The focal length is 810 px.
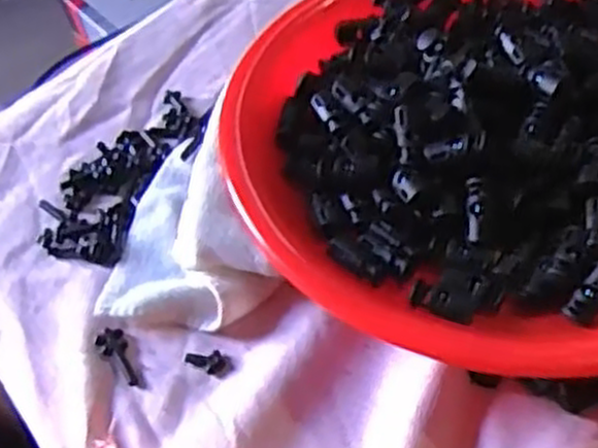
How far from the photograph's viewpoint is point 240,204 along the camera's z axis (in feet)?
1.136

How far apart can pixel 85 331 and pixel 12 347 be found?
3.7 centimetres

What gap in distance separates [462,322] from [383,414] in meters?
0.049

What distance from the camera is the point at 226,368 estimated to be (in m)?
0.345

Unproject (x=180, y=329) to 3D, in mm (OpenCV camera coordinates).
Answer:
(-51, 47, 359)

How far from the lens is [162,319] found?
36.0cm

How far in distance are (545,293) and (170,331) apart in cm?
16.3

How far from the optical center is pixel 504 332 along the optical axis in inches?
12.70

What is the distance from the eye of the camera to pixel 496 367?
0.319m

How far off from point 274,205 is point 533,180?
0.112 metres

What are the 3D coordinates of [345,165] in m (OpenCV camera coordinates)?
(0.022, -0.026, 0.361)

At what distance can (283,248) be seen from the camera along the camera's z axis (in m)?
0.336

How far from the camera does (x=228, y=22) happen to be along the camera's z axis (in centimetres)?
46.9

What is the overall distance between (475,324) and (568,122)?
10.4cm

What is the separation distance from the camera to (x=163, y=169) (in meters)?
0.400

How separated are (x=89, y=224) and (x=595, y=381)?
23.9 centimetres

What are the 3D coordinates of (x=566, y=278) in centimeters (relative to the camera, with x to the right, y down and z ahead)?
(11.0, 2.3, 32.2)

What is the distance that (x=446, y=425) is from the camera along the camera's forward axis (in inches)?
12.55
